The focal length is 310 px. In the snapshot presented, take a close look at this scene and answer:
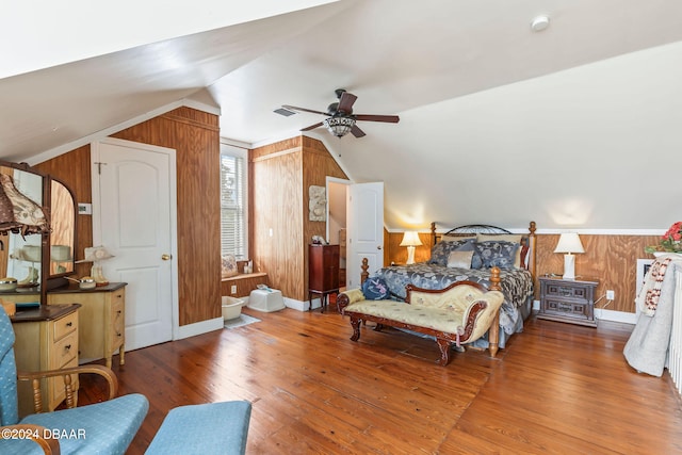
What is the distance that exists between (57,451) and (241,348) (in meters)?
2.27

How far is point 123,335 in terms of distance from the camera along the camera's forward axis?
2.90m

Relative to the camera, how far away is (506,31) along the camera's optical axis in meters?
2.29

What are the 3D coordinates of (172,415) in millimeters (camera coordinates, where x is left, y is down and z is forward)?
(796, 884, 1441)

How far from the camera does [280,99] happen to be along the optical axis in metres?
3.59

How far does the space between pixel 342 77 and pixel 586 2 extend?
1884 millimetres

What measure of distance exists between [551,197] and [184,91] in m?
4.64

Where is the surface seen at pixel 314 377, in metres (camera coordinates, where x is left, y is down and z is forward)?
(0.23, 1.30, 2.64)

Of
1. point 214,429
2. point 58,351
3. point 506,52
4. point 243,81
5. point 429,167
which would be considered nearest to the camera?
point 214,429

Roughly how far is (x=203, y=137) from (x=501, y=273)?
13.3 feet

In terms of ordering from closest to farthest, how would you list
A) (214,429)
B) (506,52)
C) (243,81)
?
(214,429), (506,52), (243,81)

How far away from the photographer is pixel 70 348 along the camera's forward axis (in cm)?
217

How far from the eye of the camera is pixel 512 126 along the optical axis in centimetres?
363

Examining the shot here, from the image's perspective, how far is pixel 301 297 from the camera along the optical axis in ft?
15.7

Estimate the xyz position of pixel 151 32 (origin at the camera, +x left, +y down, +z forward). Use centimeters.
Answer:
(72, -74, 116)

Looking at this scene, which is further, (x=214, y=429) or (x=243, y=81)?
(x=243, y=81)

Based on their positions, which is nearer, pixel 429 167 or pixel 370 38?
pixel 370 38

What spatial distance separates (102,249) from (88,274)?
0.36 m

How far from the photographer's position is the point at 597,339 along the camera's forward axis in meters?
3.55

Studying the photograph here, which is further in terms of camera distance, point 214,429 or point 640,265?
point 640,265

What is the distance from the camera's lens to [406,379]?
8.58 ft

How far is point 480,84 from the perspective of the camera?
3.20 metres

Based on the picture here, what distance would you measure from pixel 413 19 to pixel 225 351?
3427 millimetres
